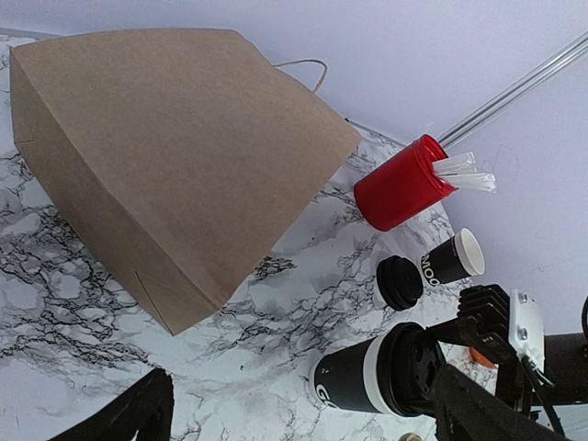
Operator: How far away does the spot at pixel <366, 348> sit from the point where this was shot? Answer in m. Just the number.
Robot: 0.262
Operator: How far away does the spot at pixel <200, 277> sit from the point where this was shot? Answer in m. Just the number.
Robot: 0.170
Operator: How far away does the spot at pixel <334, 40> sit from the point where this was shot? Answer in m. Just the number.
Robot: 0.479
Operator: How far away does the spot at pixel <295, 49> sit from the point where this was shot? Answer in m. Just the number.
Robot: 0.480
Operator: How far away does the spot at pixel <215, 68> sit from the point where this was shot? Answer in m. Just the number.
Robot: 0.292
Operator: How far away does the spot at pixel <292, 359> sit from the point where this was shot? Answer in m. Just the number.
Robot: 0.317
